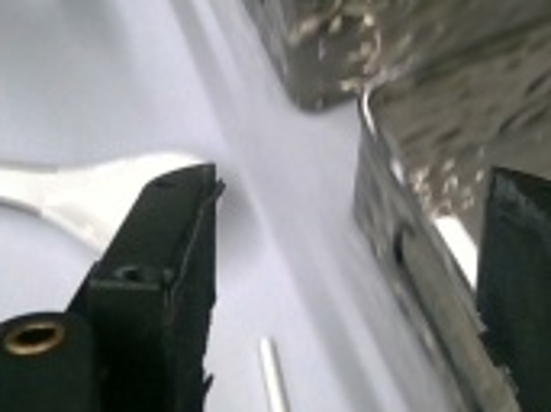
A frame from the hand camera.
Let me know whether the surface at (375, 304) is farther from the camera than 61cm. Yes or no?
No
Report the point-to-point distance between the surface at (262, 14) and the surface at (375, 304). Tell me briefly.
11.8cm or so.
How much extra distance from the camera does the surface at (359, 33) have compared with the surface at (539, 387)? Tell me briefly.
I'd say 15.3cm.
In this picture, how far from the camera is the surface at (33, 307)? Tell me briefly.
I'd estimate 25.6cm.
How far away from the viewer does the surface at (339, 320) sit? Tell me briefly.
Roughly 24.8cm from the viewpoint.
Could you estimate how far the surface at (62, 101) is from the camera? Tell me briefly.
Looks like 28.9cm.
